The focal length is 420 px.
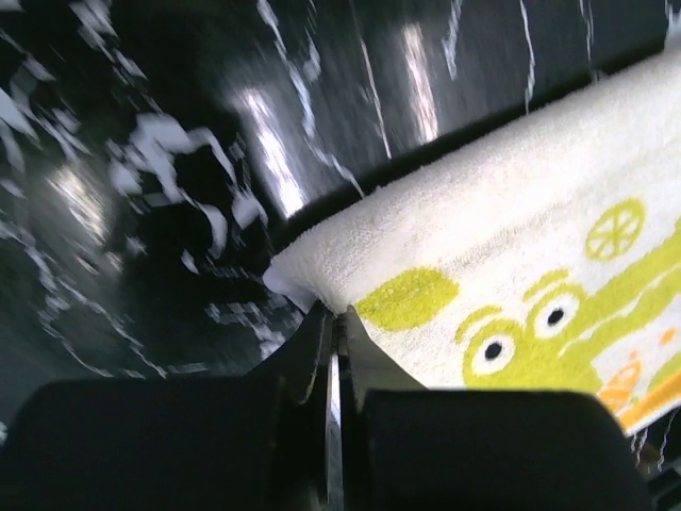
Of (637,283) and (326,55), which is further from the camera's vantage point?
(637,283)

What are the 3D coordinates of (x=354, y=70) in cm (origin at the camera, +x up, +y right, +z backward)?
(5.6, 0.4, -12.2)

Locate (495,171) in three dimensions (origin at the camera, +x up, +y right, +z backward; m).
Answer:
(0.031, 0.055, -0.147)

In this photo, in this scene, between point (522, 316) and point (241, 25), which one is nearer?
point (241, 25)

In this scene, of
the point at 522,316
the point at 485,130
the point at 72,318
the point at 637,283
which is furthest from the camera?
the point at 637,283

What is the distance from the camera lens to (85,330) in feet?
0.417

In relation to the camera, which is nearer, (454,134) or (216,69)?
(216,69)

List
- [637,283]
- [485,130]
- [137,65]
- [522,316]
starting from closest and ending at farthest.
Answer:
[137,65] → [485,130] → [522,316] → [637,283]

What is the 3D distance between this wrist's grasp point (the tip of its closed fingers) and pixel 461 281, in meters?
0.052

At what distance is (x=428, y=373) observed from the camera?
0.179 m

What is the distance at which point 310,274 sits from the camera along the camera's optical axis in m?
0.139

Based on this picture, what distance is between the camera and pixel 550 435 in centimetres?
3.2

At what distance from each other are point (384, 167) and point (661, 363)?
0.767 feet

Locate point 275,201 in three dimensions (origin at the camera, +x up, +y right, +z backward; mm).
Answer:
(18, -21, -130)

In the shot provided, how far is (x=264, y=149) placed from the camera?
4.81 inches

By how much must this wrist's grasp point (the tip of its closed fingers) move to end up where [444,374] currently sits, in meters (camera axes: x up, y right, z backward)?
(-0.031, 0.047, -0.034)

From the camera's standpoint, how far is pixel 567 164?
157mm

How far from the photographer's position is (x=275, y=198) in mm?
130

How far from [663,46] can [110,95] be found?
19.3 centimetres

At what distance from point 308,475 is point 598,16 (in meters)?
0.169

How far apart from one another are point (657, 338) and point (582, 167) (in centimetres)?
14.2

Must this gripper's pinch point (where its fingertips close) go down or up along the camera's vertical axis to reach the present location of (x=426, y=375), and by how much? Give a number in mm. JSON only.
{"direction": "down", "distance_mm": 31}

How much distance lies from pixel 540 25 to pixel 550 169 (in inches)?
1.96

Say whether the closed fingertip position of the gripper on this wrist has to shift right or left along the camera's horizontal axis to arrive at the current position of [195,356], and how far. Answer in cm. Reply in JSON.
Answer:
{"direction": "left", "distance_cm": 4.9}

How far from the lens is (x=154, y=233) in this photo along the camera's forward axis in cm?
12.2

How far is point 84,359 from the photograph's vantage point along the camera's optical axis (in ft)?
0.430

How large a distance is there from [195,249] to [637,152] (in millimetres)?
175
